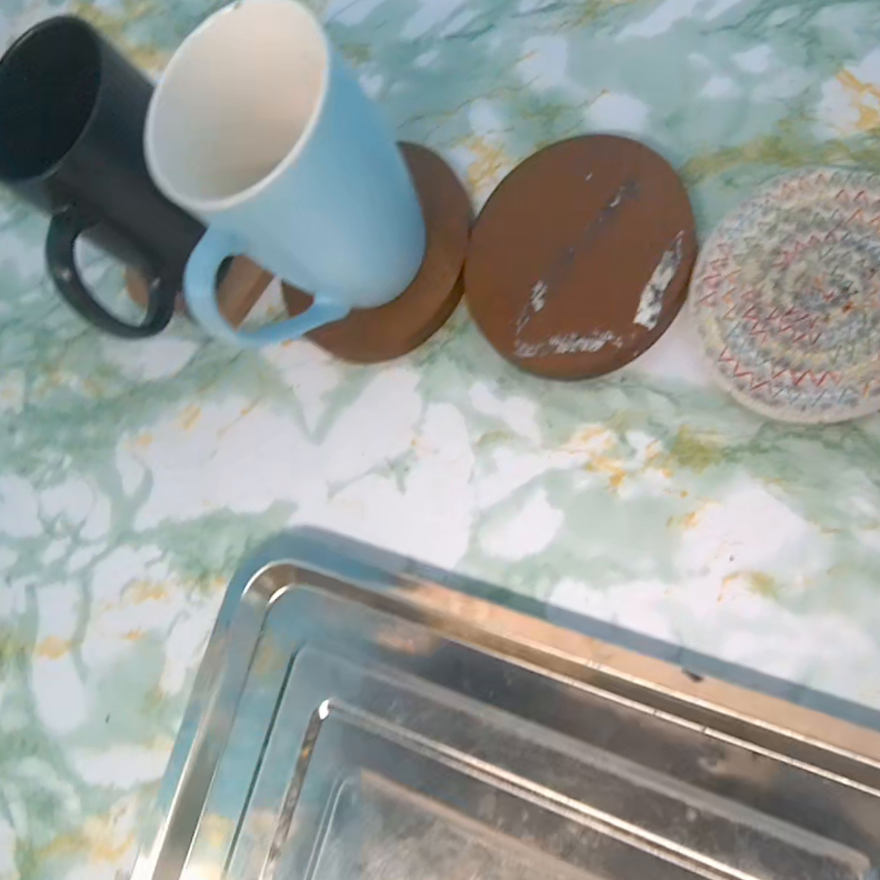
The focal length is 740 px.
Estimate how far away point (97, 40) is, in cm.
33.5
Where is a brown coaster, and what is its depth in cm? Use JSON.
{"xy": [582, 249], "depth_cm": 33.8}
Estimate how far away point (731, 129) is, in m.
0.338
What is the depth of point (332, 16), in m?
0.433
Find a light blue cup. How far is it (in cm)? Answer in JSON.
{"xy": [279, 212], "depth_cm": 28.0}
